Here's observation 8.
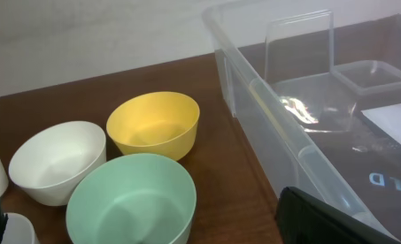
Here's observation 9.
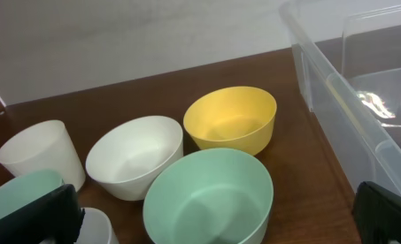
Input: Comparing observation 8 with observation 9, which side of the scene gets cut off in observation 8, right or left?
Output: left
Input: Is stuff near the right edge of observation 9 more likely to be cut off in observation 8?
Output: no
